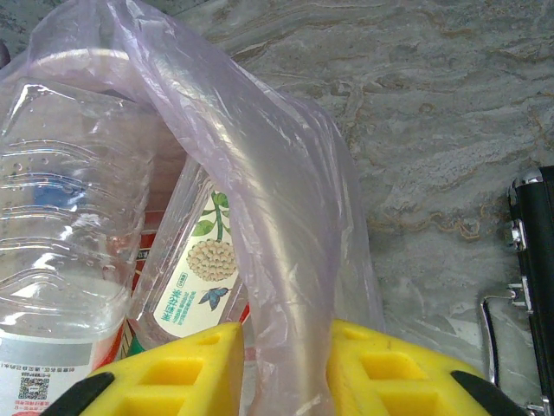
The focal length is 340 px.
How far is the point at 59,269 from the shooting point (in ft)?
0.523

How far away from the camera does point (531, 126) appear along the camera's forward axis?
32.8 cm

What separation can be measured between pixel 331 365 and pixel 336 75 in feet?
1.341

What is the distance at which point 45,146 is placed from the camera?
158 millimetres

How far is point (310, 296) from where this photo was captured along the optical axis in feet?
0.284

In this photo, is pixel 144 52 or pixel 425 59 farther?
pixel 425 59

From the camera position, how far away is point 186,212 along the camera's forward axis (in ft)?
0.524

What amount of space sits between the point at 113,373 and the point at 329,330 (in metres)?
0.047

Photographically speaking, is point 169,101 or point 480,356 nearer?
point 169,101

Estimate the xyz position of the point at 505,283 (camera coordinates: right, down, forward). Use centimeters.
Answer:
(21.2, 7.1, 31.3)

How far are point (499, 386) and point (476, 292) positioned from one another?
0.081m

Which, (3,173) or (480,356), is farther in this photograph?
(480,356)

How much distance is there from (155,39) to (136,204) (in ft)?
0.303

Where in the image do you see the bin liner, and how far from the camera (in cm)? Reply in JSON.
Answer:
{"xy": [277, 217], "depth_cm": 9.1}

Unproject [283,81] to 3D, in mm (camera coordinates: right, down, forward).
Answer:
(7, -172, 456)

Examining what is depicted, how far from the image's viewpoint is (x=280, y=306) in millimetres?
83

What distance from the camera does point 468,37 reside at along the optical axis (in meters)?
0.367

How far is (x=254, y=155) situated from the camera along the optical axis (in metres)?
0.095
